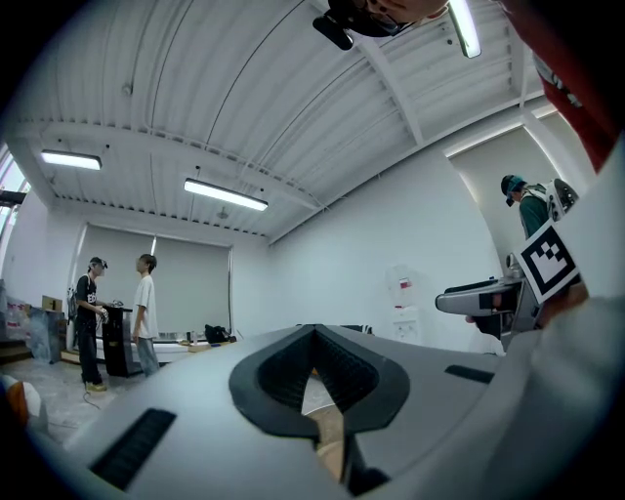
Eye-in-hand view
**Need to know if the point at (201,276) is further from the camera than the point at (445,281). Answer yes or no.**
yes

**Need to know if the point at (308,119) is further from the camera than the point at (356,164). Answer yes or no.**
no

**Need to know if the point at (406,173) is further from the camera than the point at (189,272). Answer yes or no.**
no

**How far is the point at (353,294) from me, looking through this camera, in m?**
roughly 2.01 meters

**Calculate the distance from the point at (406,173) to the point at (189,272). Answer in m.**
roughly 3.97 meters

